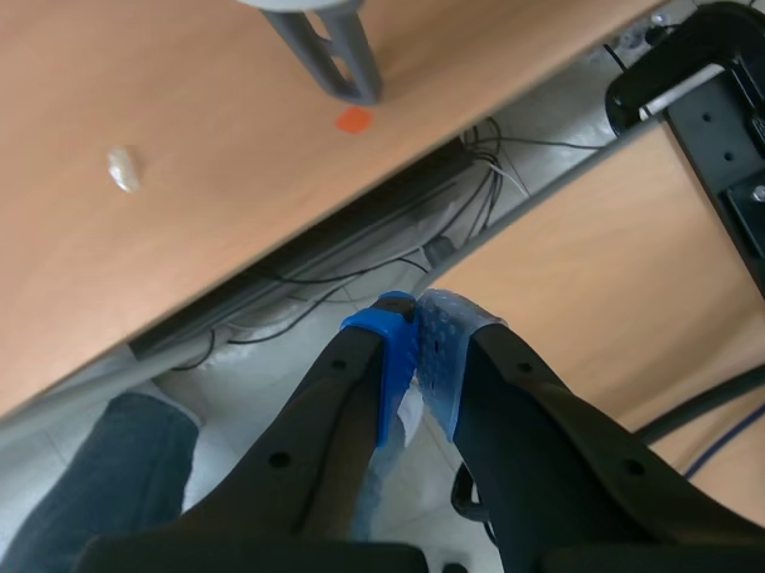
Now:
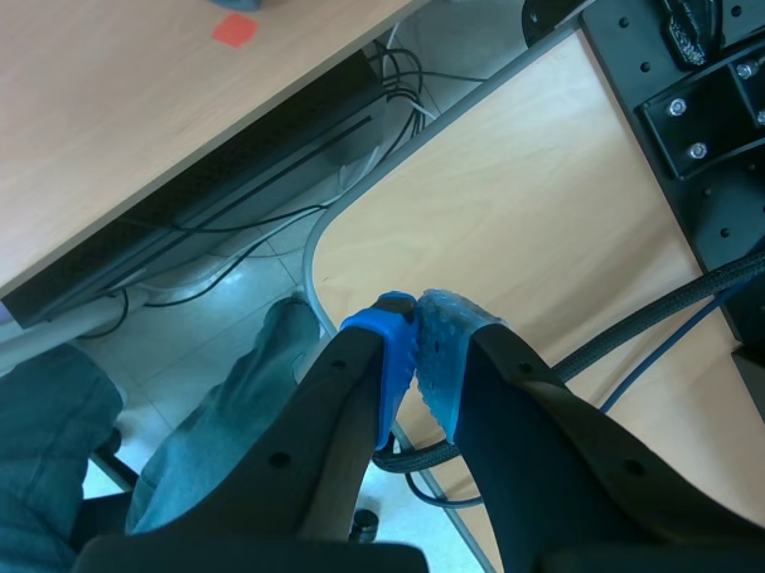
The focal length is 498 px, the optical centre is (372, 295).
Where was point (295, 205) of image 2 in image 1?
[374, 257]
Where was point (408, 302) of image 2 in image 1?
on the gripper
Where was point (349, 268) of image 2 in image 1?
hidden
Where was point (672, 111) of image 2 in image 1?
[756, 197]
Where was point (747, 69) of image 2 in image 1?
out of view
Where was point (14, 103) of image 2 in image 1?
[169, 177]
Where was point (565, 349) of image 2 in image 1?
[647, 414]
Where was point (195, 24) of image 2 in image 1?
[321, 115]
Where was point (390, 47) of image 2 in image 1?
hidden
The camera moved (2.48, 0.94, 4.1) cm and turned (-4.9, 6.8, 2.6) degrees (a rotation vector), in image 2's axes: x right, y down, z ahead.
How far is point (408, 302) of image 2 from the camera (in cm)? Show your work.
Same point in image 1: it moves with the camera, so can't triangulate
Estimated depth ≈ 12.4 cm
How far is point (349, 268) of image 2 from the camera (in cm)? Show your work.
Same point in image 1: hidden, so can't triangulate
Estimated depth ≈ 34.2 cm
